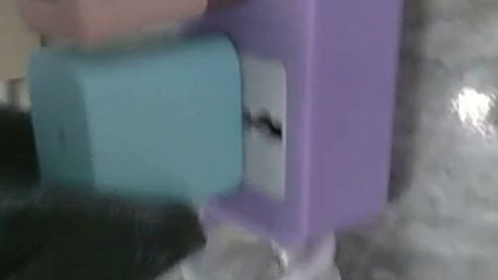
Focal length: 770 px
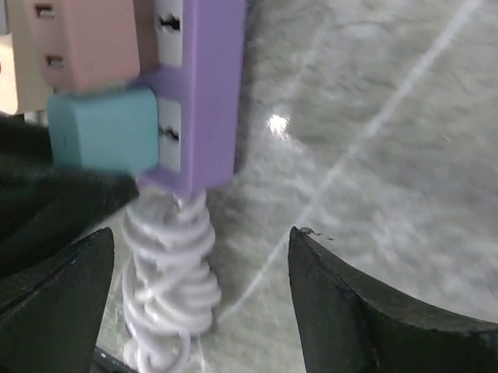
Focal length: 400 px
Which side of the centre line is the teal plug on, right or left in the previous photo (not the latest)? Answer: left
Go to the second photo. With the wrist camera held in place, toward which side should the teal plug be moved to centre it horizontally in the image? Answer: right
